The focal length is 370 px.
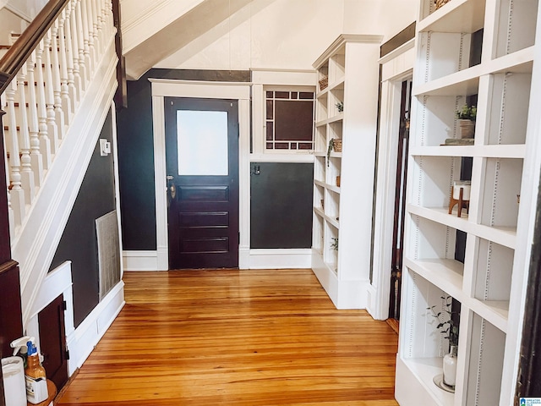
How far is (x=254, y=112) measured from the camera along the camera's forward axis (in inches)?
172

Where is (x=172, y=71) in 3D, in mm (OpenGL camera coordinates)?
(-1111, 1482, -4227)

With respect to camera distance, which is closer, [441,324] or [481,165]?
[481,165]

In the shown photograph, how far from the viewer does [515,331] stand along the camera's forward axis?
44.3 inches

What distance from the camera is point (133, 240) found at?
14.6ft

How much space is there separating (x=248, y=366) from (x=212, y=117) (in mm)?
2842

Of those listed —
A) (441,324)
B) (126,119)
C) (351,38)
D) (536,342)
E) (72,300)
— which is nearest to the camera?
(536,342)

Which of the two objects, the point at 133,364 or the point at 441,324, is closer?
the point at 441,324

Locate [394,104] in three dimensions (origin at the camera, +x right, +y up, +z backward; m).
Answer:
(0.97, 0.77, -2.95)

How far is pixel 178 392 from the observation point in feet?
7.37

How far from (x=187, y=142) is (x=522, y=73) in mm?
3572

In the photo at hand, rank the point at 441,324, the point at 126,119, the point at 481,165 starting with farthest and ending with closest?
the point at 126,119 → the point at 441,324 → the point at 481,165

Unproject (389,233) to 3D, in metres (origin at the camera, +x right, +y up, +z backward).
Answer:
(0.99, -0.26, -3.12)

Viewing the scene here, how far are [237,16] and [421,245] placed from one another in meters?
3.43

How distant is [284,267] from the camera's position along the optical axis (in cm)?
467

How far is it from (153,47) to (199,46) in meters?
0.88

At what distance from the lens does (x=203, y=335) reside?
2.96 meters

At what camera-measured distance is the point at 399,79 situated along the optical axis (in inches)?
112

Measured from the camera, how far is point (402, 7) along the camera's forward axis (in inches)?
109

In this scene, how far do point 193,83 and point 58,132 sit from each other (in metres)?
2.28

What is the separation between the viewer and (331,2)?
4262mm

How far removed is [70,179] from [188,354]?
1.43 meters

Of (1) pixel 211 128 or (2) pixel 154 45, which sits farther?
(1) pixel 211 128
